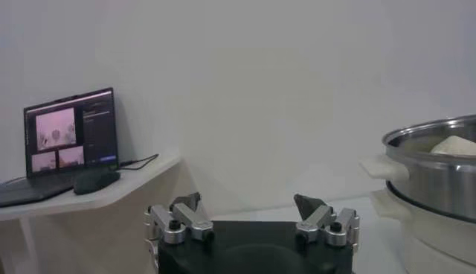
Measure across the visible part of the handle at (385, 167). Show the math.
Physical size ~ 7.0 cm
Edges: (360, 163), (408, 171)
Size in the image = sqrt((408 - 360)**2 + (171 - 163)**2) = 49 px
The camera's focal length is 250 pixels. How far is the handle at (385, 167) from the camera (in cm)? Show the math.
Depth = focal length * physical size / size in the image = 250 * 7.0 / 49 = 35.7 cm
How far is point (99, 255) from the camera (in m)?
0.919
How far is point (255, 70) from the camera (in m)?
0.728
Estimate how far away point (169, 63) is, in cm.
77.7
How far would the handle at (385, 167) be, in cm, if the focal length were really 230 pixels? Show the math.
Depth = focal length * physical size / size in the image = 230 * 7.0 / 49 = 32.9 cm
